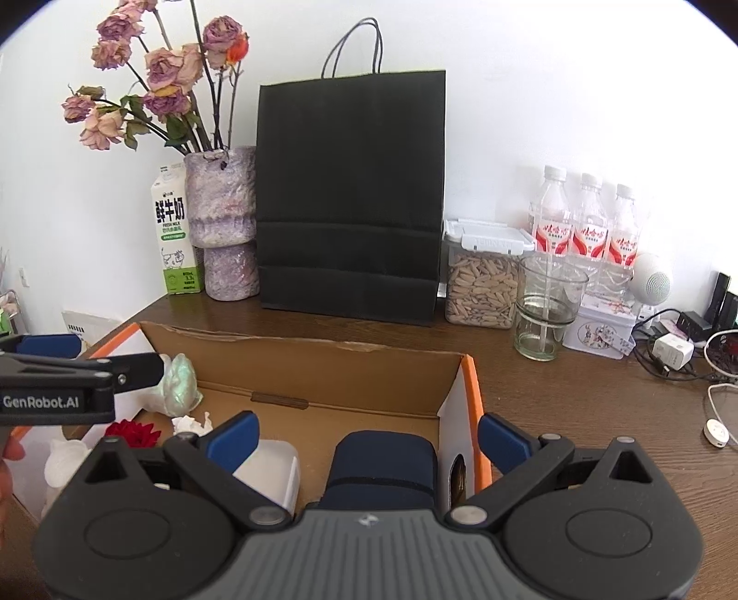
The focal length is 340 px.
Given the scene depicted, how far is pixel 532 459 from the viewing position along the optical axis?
0.074 meters

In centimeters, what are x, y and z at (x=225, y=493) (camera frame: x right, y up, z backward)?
(-3.0, -3.3, -6.1)

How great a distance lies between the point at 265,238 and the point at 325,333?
15.8 centimetres

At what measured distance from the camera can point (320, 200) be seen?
1.353 feet

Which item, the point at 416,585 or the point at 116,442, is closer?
the point at 416,585

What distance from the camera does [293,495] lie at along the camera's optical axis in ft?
0.624

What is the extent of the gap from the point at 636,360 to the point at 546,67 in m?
0.439

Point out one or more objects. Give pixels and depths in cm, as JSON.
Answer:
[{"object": "cardboard box", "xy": [323, 356], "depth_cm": 28.0}, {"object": "desk", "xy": [577, 406], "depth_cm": 30.0}]

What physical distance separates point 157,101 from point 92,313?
82.6 centimetres

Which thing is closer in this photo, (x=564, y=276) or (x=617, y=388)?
(x=617, y=388)

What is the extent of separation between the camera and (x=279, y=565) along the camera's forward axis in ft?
0.138

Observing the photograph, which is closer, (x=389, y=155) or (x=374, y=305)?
(x=389, y=155)

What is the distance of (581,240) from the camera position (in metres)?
0.407

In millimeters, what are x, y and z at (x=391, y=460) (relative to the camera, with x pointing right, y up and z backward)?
(14, -81, -209)

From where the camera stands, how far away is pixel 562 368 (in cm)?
36.1

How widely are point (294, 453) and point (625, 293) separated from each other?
51.0cm

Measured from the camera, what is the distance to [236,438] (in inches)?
4.19

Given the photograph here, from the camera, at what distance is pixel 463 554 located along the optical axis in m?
0.045
